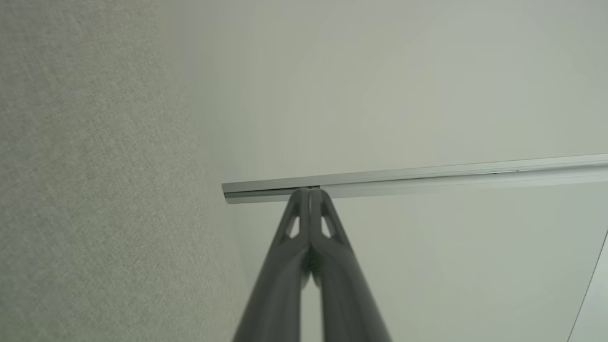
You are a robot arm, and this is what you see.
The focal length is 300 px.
The distance between the lens and the wall rail near 478,171 is 71.9 centimetres.
In this photo, of the point at 581,270 and the point at 1,331, the one closer to the camera is the point at 1,331.
Of the two, the point at 209,311 and the point at 118,107, the one nearest the camera is the point at 118,107.
